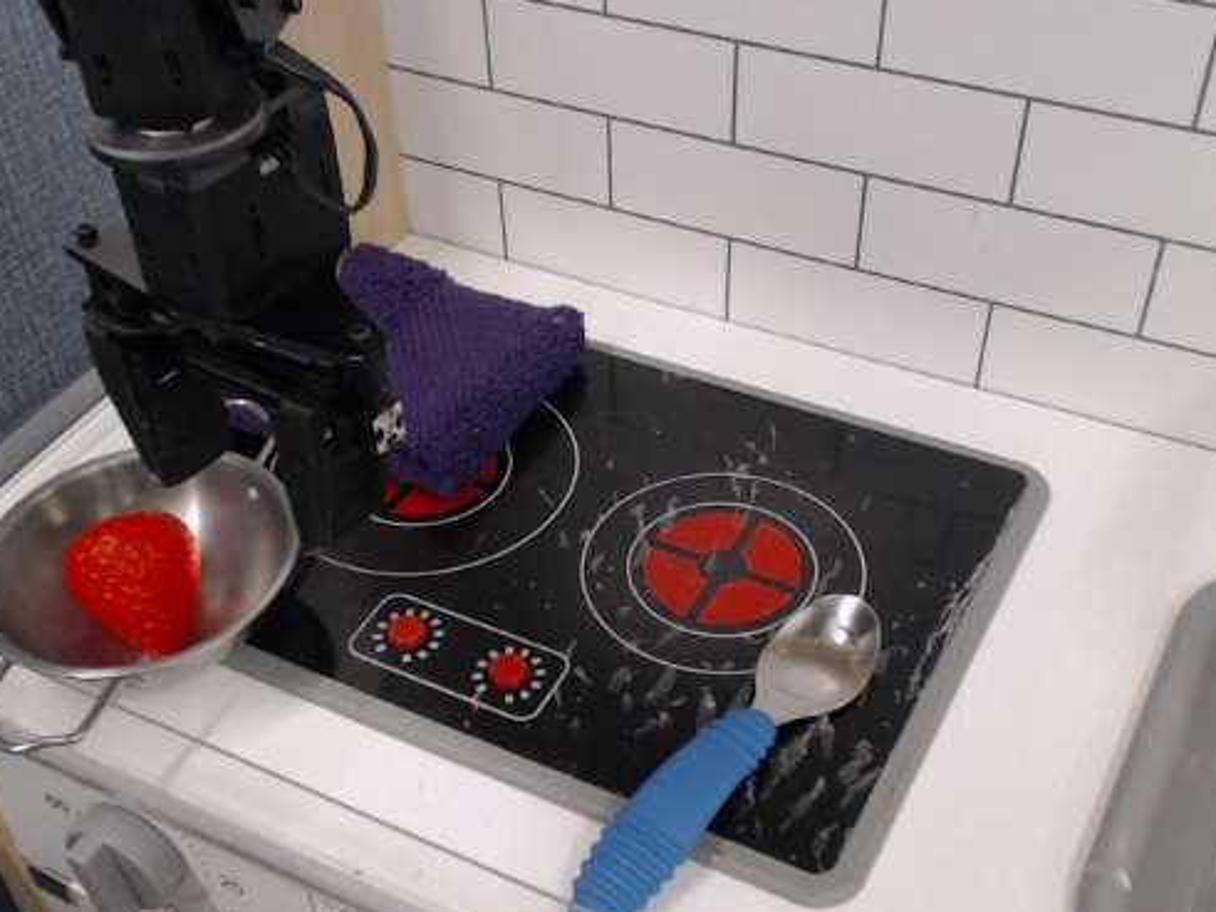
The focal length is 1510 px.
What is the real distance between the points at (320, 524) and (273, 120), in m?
0.096
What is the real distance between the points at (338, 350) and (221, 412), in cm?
9.1
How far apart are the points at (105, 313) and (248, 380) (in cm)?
4.5
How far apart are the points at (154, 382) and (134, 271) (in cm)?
3.4
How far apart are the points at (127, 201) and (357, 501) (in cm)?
9.2
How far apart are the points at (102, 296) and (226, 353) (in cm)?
4.0
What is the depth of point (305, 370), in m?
0.354
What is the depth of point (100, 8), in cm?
30.8
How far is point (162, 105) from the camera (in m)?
0.321
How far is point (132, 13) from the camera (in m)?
0.308
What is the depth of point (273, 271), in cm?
35.8
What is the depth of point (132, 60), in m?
0.315
